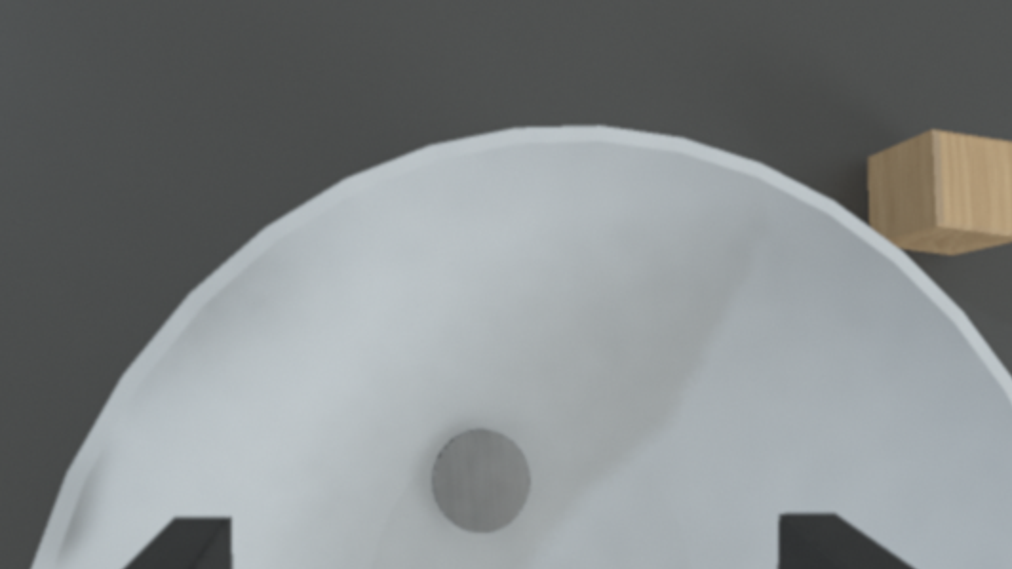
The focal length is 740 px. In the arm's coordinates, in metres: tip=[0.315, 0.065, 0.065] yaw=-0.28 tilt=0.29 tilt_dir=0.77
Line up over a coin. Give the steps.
Coin: at (480, 480)
Where the gripper would land: (444, 504)
Error right in the picture ~ 0.008 m
Error up in the picture ~ 0.005 m
Picture right, in the arm's axes = (cos(yaw), sin(yaw)) = (cos(-0.28), sin(-0.28)) = (0.961, -0.276)
Picture up, in the arm's axes = (-sin(yaw), cos(yaw)) = (0.276, 0.961)
Move = error right * picture right + error up * picture up = 0.008 * (0.961, -0.276) + 0.005 * (0.276, 0.961) = (0.009, 0.003) m
Target = tip + move = (0.315, 0.065) + (0.009, 0.003) = (0.324, 0.068) m
Distance to move = sqrt(0.009**2 + 0.003**2) = 0.009 m
Lined up already (within 0.02 m)? 0.009 < 0.02, so yes
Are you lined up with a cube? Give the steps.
Cube: at (948, 193)
Where the gripper would land: (444, 504)
Error right in the picture ~ 0.126 m
Error up in the picture ~ 0.074 m
Picture right, in the arm's axes = (cos(yaw), sin(yaw)) = (cos(-0.28), sin(-0.28)) = (0.961, -0.276)
Picture up, in the arm's axes = (-sin(yaw), cos(yaw)) = (0.276, 0.961)
Move = error right * picture right + error up * picture up = 0.126 * (0.961, -0.276) + 0.074 * (0.276, 0.961) = (0.142, 0.036) m
Target = tip + move = (0.315, 0.065) + (0.142, 0.036) = (0.457, 0.101) m
Distance to move = sqrt(0.142**2 + 0.036**2) = 0.146 m
Lined up (within 0.02 m)? 0.146 >= 0.02, so no
